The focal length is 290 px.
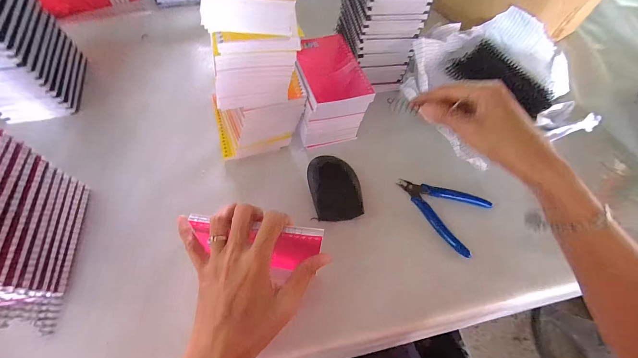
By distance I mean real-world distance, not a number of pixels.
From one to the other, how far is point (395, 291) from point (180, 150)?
0.341 meters

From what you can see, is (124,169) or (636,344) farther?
(124,169)

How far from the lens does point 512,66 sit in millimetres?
515

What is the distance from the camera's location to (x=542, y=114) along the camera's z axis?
0.387m

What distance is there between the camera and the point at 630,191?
44.3 cm

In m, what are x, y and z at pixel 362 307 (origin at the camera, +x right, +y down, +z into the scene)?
(0.049, 0.146, 0.328)

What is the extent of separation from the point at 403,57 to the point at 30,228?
1.600 feet

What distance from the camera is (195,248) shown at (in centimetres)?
26.9

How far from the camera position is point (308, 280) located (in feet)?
0.859

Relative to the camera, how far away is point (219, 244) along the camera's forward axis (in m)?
0.256

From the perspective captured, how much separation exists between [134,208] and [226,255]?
0.594 feet

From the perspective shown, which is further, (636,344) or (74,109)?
(74,109)

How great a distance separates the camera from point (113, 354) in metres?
0.281

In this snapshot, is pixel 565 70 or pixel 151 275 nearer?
pixel 151 275

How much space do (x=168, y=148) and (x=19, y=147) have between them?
160 millimetres

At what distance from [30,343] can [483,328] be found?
1186 millimetres

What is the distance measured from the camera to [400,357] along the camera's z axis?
1.421ft

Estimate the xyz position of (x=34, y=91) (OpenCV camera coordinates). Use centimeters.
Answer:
(-36.2, -11.1, 36.5)

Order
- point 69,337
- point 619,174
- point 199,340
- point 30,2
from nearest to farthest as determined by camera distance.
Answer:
point 199,340, point 69,337, point 30,2, point 619,174

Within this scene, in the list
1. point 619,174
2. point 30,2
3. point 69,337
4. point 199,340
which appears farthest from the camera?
point 619,174

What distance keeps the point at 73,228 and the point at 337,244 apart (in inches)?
11.75

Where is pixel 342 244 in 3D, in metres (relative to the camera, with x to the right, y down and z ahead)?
(0.028, 0.079, 0.346)

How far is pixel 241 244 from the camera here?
25.2 cm
